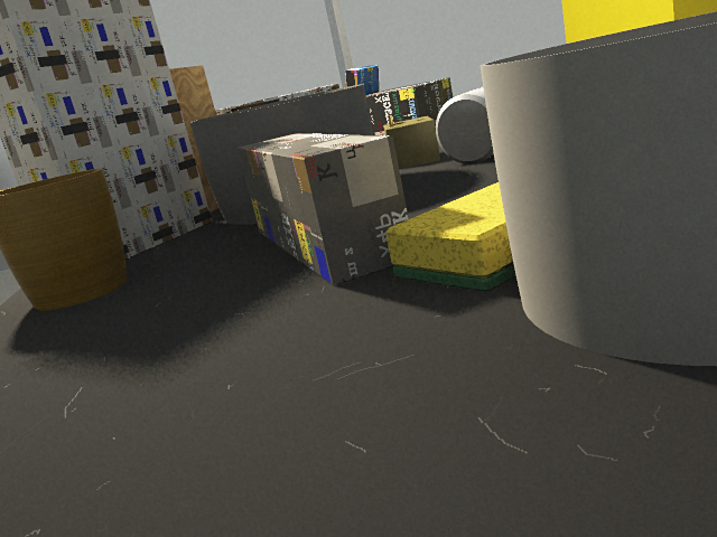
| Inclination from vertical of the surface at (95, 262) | 8° |
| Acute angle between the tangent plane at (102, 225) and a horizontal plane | 86° |
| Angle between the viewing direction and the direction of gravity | 73° |
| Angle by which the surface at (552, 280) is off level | 87° |
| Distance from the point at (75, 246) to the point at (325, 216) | 18 cm |
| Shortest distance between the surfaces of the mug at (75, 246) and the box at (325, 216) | 10 cm |
